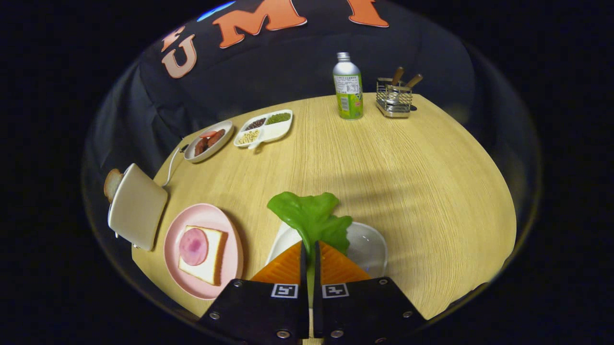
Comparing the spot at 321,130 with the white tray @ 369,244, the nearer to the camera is the white tray @ 369,244.
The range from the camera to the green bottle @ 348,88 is 0.278 meters.
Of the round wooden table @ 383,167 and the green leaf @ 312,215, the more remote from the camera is the round wooden table.
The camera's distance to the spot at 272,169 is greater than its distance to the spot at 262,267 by 0.125 meters.
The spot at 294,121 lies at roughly 0.411 meters from the camera.
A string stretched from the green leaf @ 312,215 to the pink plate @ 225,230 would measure 0.153 meters.
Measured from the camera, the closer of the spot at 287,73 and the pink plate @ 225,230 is the pink plate @ 225,230.
